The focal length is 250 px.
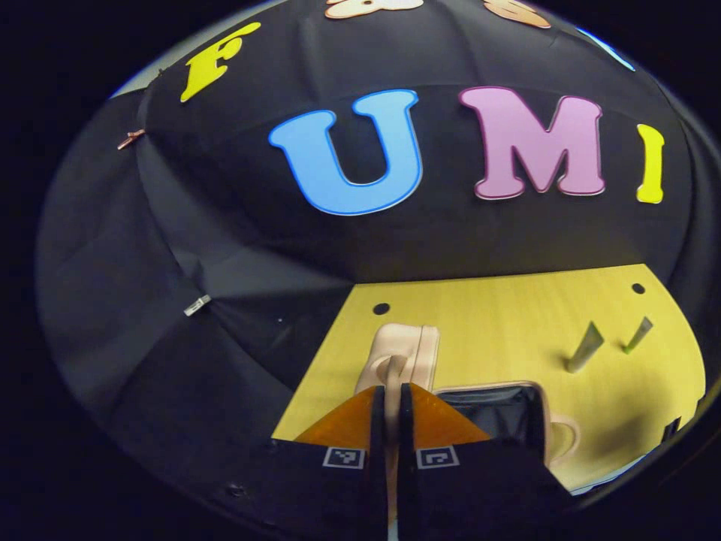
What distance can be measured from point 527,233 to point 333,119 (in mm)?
561

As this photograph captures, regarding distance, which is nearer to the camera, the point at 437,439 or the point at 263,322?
the point at 437,439

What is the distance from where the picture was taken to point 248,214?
64.0cm

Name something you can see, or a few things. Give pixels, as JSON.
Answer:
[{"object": "small pink suitcase", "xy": [401, 349]}]

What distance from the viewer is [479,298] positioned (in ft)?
2.012

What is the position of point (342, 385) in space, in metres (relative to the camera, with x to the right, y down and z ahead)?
(-0.051, 0.303, 0.505)

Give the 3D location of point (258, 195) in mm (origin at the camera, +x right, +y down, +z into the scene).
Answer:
(-285, -231, 592)

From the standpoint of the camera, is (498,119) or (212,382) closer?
(498,119)

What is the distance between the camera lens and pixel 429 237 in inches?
23.34

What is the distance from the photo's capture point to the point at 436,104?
355 millimetres

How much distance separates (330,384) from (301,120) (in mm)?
687

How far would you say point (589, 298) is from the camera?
444 millimetres

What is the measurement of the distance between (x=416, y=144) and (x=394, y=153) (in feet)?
0.168

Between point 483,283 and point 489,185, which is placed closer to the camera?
point 489,185

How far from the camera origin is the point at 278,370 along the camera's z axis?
755 millimetres

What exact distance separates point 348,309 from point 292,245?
28.5cm

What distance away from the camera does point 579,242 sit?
1.523 ft

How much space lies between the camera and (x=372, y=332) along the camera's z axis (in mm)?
635
